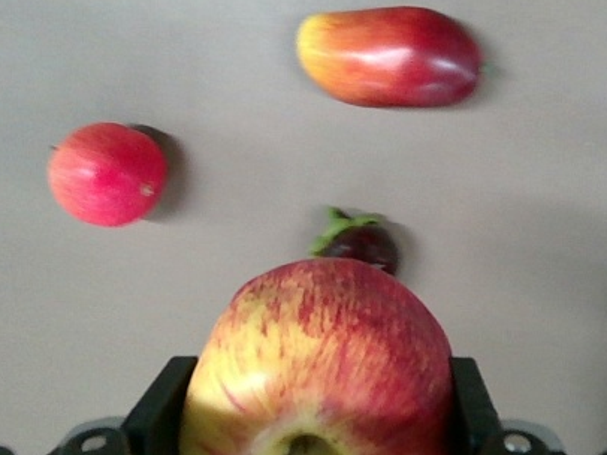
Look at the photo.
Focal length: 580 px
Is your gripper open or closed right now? Partly open, around an apple.
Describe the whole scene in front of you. I'm looking down at a plain grey surface with a big red and yellow apple between my black gripper fingers. Just behind it is a dark, brownish-red fruit with a green leafy top, partly hidden by the apple. Farther up are a round pinkish-red fruit on the left and an oblong, shiny red and yellow fruit that looks like a mango on the right.
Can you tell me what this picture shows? A large red and yellow apple sits between my gripper's jaws, with three smaller-looking fruits lying on a plain grey surface beyond it.
Do you know how wide the small round red fruit at pixel 106,174 is? Give it in mm. Spell it out. Eighty-one millimetres
